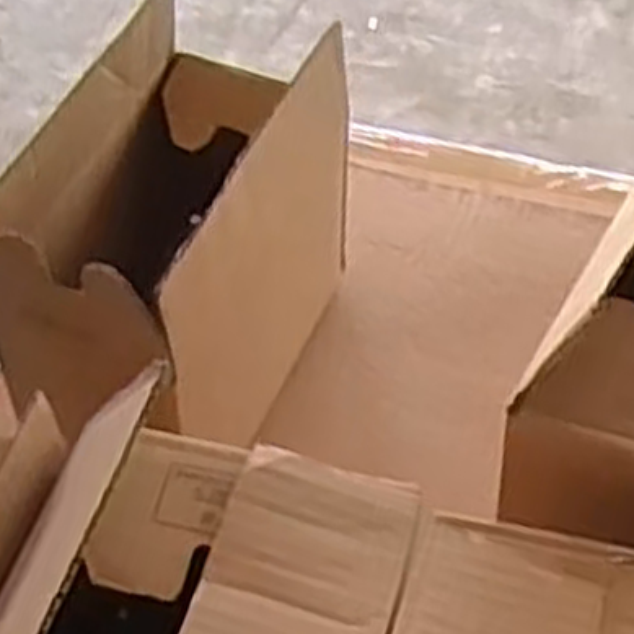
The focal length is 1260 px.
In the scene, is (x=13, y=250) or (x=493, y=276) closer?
(x=13, y=250)

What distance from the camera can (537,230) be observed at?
30.69 inches

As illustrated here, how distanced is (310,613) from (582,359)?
0.498 feet

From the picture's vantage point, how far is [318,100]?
0.60 metres

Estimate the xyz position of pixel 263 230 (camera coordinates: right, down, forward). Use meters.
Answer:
(-0.025, -0.039, 0.575)

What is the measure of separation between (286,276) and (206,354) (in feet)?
0.29

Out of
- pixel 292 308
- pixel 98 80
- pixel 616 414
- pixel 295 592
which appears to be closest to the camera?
pixel 295 592

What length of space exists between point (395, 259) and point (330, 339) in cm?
7.4

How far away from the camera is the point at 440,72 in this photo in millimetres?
2130

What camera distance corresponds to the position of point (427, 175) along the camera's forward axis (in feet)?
2.65

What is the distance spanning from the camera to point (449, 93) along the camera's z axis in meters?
2.10

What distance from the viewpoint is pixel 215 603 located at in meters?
0.43

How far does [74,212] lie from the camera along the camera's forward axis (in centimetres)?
61.8

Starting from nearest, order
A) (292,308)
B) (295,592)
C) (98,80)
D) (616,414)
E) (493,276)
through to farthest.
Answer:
(295,592) → (616,414) → (98,80) → (292,308) → (493,276)

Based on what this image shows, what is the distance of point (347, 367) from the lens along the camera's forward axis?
2.320 feet

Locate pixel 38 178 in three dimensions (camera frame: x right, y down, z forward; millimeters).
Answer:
(-126, -63, 564)

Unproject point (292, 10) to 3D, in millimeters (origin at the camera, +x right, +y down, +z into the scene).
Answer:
(-45, -555, 2298)

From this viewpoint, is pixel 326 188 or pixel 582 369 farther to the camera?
pixel 326 188

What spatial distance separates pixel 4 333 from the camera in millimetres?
571

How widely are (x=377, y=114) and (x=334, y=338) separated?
4.607ft

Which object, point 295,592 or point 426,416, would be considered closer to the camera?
point 295,592

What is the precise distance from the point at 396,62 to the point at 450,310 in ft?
4.79
